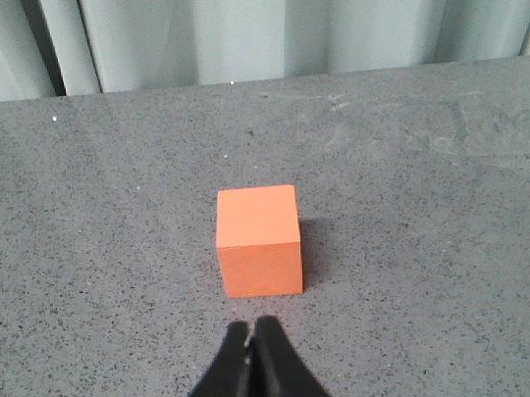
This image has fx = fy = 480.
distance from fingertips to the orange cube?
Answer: 22.0 cm
